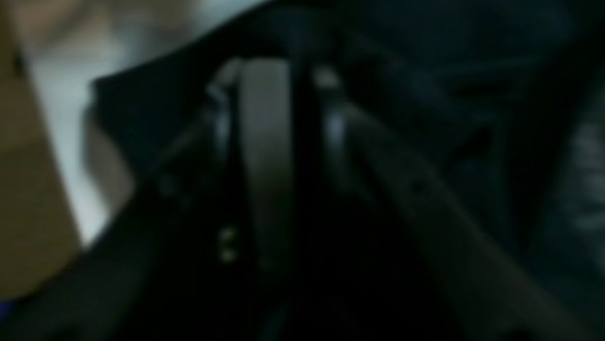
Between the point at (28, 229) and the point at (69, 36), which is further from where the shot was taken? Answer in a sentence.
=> That would be the point at (28, 229).
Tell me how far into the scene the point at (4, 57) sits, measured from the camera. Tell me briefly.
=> About 950 millimetres from the camera.
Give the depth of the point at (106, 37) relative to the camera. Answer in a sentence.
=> I'd estimate 185 millimetres.
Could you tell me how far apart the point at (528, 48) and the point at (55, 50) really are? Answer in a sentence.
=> They're about 156 millimetres apart.
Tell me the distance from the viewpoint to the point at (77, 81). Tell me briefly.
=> 186 millimetres.
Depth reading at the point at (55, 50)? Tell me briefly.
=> Somewhere near 187 millimetres.
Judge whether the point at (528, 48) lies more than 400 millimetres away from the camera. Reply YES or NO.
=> NO
